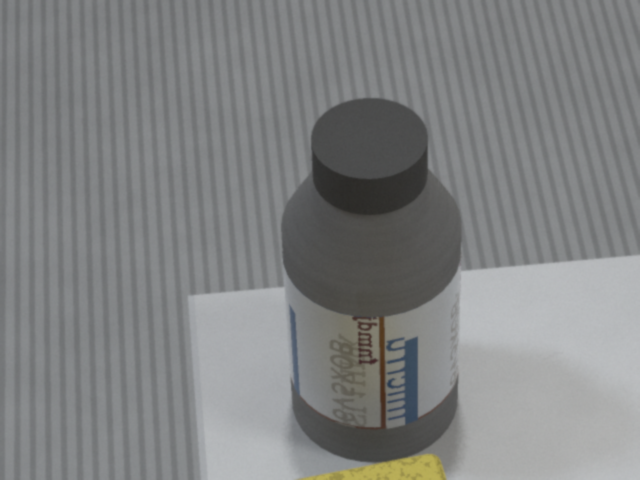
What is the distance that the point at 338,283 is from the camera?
579mm

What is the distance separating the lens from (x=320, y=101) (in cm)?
180.5

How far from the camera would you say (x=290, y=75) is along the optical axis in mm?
1828

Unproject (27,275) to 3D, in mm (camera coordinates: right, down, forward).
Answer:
(-220, 27, 1682)

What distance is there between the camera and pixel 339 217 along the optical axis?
1.883 feet

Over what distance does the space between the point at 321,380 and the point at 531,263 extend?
1075mm

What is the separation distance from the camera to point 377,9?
1882mm

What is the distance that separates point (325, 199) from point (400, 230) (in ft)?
0.07

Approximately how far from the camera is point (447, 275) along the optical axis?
0.59 meters

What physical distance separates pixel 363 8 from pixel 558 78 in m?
0.18

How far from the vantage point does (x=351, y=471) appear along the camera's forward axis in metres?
0.60

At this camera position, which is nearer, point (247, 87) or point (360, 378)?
point (360, 378)

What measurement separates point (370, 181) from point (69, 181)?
120.7 centimetres

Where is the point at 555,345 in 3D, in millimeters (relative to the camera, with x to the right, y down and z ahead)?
(69, 31, 658)

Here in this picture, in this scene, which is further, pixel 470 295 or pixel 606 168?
pixel 606 168

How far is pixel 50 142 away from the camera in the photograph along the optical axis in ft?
5.84

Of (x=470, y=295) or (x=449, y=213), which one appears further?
(x=470, y=295)
